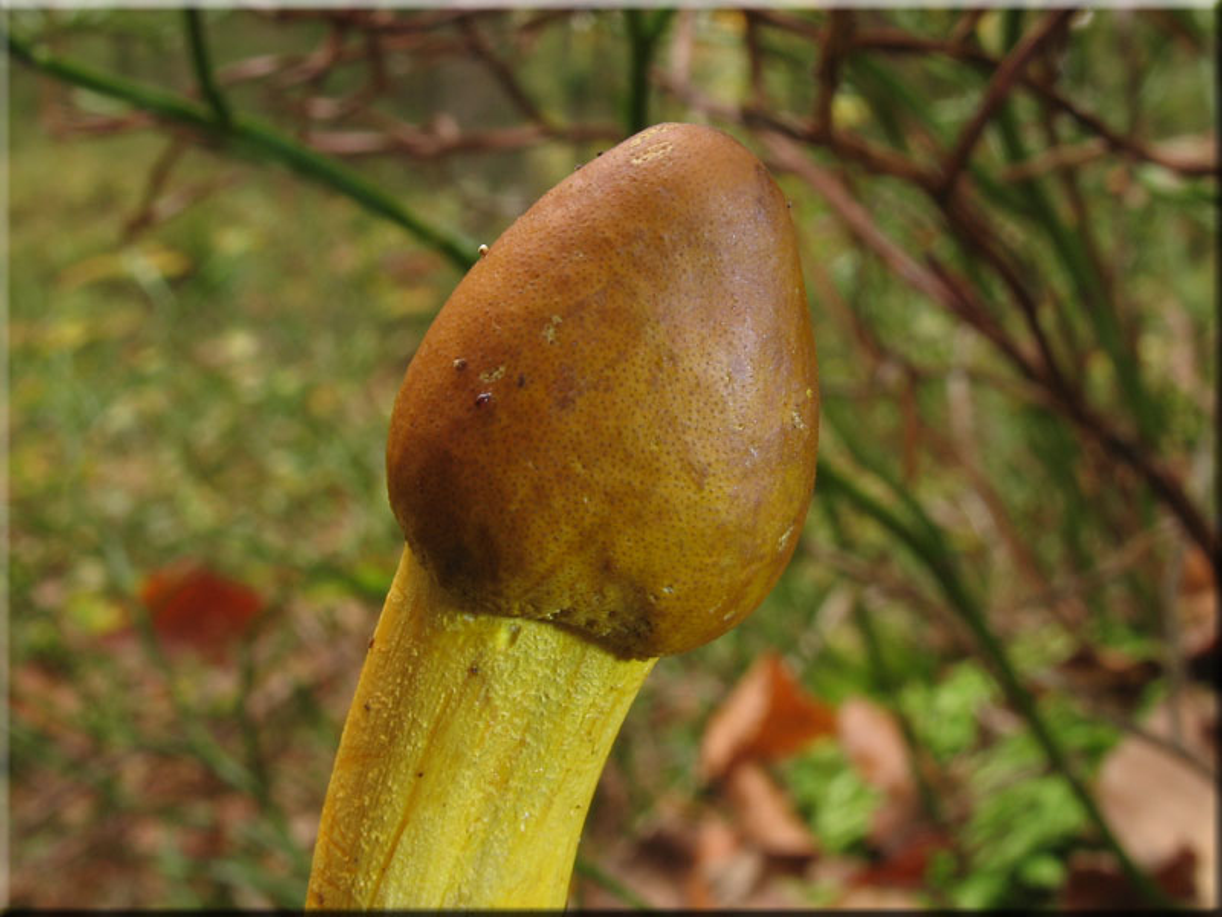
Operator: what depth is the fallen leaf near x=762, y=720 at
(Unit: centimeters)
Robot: About 30.2 cm
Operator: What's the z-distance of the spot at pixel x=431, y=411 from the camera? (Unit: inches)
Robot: About 5.0 in
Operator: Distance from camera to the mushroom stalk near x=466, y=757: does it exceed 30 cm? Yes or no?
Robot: No
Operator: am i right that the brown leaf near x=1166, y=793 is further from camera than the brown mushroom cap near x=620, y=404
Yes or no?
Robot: Yes
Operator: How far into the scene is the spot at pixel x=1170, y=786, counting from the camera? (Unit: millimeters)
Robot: About 247 mm
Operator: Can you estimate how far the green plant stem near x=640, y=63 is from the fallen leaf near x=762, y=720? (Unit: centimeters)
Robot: About 15.5 cm
